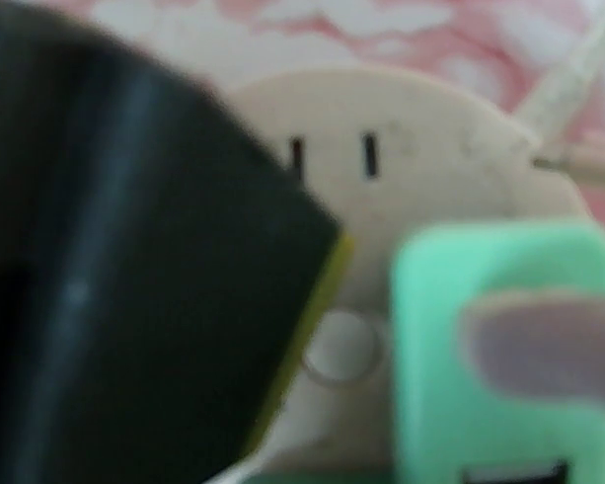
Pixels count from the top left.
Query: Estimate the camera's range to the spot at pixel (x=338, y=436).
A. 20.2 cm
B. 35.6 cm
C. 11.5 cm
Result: C
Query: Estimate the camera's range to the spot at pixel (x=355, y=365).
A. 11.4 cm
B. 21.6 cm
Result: A
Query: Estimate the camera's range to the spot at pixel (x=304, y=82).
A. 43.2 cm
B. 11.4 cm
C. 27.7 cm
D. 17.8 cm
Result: B
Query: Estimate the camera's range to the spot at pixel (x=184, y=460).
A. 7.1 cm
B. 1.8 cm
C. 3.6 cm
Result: A
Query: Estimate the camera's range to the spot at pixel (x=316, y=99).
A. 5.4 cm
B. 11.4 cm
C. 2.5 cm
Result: B
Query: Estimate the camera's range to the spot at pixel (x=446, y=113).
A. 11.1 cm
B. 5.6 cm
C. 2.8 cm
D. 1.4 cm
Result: A
